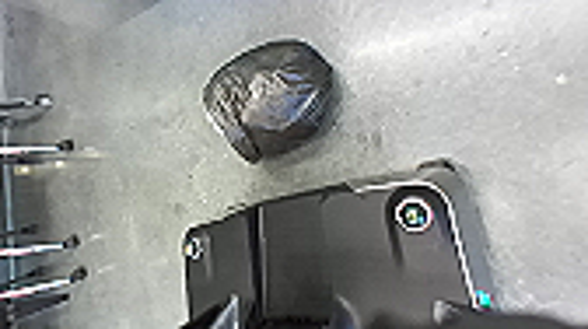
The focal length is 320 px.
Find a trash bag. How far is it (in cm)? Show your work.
Position in the image: (267, 92)
Edge pixels: (219, 125), (332, 69)
Apparent span = √((332 − 219)² + (125 − 69)²) = 126 px
Actual span ≈ 31.9 cm
Distance from the camera = focal length × actual span / apparent span = 320 × 31.9 / 126 = 81.0 cm
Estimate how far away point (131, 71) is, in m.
1.380
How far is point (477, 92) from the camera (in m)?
0.713
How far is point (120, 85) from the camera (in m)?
1.425
